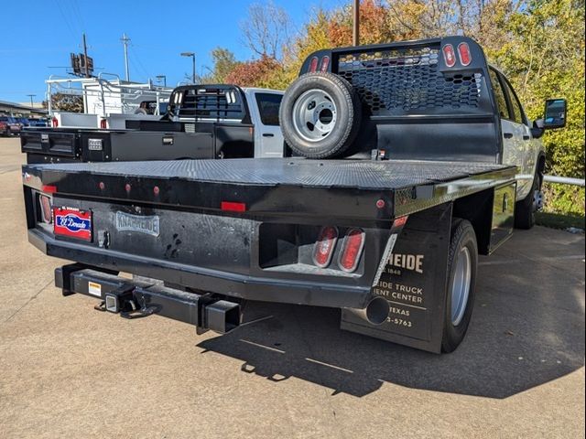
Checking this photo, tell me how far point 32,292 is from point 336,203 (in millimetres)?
3744

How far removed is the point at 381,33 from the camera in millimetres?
19562

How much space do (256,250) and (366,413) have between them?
1133mm

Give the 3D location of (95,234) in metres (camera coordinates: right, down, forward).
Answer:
(-1.28, 0.10, 3.27)

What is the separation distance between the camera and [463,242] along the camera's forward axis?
3453 mm

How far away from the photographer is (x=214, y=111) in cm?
877

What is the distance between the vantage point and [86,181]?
10.3 feet

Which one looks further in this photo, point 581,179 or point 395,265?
point 395,265

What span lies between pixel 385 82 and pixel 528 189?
10.4 ft

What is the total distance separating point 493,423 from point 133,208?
2393mm

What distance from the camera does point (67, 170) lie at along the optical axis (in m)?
3.26

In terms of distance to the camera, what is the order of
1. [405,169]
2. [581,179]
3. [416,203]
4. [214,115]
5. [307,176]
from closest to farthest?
[581,179]
[416,203]
[307,176]
[405,169]
[214,115]

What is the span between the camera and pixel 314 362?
3.45 meters

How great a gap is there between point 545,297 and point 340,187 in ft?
11.2

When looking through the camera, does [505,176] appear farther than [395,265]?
Yes

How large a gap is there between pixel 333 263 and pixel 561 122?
4107 millimetres

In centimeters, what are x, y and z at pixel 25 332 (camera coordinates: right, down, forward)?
(-205, 87, 388)

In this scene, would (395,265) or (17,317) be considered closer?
(395,265)

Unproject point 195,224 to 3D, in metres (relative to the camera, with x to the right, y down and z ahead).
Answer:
(-0.55, 0.03, 2.83)

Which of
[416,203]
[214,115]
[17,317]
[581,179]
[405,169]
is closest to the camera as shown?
[581,179]

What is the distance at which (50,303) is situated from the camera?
14.9 feet

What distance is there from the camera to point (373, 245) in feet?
8.02

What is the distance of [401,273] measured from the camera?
10.5ft
